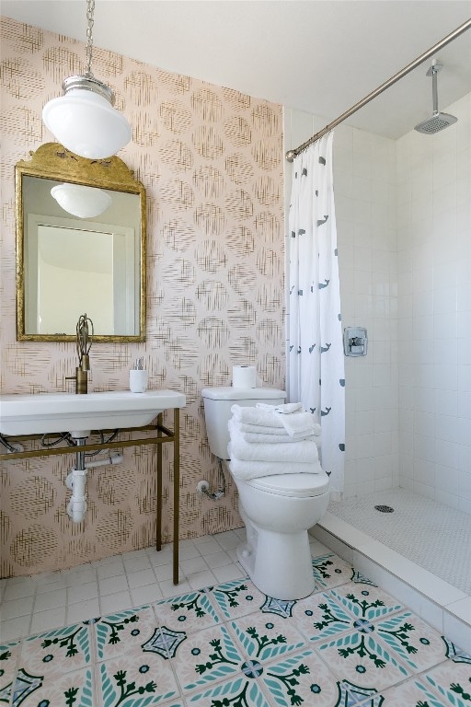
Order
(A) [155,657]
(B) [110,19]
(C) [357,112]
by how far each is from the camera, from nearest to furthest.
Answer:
(A) [155,657] < (B) [110,19] < (C) [357,112]

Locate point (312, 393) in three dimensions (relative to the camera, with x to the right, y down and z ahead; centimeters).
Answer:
(41, 21, 207)

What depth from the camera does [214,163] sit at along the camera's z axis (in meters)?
2.16

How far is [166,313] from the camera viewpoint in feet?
6.67

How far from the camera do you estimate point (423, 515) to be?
7.35ft

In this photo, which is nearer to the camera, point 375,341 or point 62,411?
point 62,411

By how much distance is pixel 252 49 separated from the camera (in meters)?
1.89

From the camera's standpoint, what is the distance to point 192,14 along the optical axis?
5.53ft

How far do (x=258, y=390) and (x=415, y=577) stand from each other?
1.02 m

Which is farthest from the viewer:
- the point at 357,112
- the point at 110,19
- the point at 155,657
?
the point at 357,112

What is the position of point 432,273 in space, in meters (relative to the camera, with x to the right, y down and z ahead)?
(1.27, -0.51, 2.50)

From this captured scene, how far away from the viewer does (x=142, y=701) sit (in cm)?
112

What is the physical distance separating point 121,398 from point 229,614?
929 millimetres

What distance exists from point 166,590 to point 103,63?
247cm

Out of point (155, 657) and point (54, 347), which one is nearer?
point (155, 657)

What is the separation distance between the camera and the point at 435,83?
1.99 metres

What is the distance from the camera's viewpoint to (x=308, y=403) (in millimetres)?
2090

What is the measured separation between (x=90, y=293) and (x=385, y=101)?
2.05 m

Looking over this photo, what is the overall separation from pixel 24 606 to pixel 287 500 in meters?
1.13

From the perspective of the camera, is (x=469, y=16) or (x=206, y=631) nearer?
(x=206, y=631)

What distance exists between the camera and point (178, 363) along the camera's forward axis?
2059mm

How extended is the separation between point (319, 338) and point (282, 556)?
105 centimetres

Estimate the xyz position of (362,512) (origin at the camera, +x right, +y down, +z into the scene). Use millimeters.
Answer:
(756, 942, 2303)
